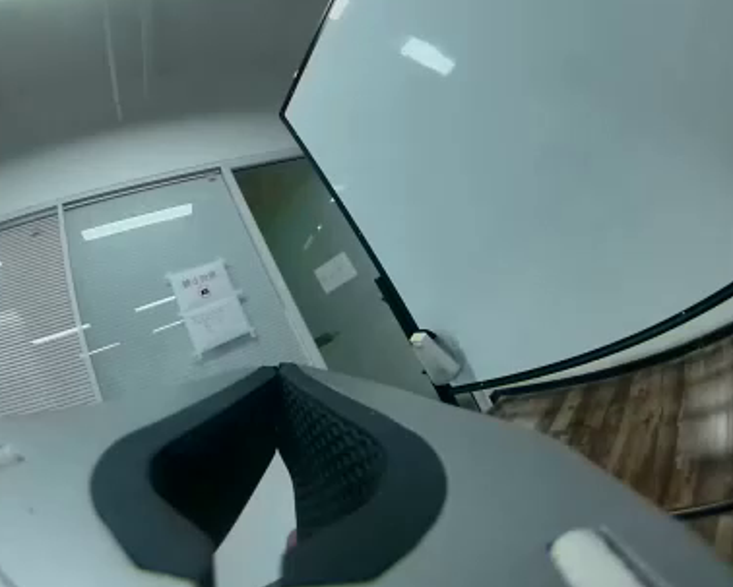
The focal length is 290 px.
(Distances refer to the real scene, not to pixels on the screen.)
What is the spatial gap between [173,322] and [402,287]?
1.25 m

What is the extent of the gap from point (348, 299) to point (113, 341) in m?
1.43

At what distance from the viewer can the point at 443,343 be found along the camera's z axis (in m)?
0.66

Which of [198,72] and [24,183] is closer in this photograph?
[24,183]

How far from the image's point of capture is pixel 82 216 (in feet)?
3.77

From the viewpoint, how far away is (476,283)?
0.59 m

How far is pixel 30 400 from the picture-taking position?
0.83 meters

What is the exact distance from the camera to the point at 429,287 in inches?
26.36

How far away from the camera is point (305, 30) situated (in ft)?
6.79

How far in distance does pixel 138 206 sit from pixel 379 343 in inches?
70.57

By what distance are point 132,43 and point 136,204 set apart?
147.7cm

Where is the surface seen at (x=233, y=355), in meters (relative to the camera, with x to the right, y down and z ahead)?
(-0.677, 0.351, 1.450)

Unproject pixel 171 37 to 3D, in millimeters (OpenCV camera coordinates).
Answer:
(-1456, -2039, 1416)

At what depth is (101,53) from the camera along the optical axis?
1.14m

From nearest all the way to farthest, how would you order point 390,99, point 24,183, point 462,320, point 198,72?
point 390,99, point 462,320, point 24,183, point 198,72

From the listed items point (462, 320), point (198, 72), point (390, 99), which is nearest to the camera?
point (390, 99)

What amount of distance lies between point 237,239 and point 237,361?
73.6cm

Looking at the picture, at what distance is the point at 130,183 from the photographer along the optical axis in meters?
1.33

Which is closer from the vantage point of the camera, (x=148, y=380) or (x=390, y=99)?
(x=390, y=99)

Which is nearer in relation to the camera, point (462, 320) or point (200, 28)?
point (462, 320)

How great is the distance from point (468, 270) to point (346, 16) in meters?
0.61

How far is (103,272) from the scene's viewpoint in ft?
3.84

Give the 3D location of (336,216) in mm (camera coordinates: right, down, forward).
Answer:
(-212, -578, 2153)
